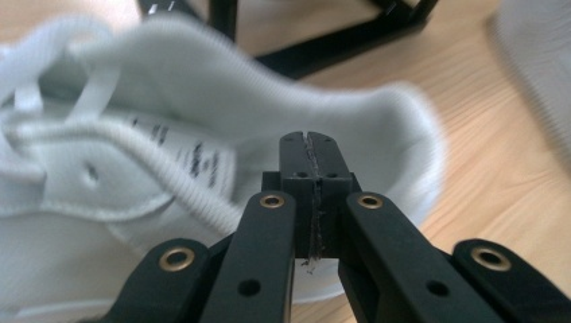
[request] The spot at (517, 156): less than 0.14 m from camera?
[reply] No
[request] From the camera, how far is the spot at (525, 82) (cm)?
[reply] Somewhere near 31.4 cm.
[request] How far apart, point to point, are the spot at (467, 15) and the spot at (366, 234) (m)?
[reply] 0.417 m or so.
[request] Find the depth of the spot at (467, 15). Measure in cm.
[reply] 36.4 cm, roughly.
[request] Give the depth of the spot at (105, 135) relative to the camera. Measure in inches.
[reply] That's 5.9 in.
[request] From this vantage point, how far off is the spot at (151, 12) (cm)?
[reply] The camera is 23.0 cm from the spot at (151, 12).
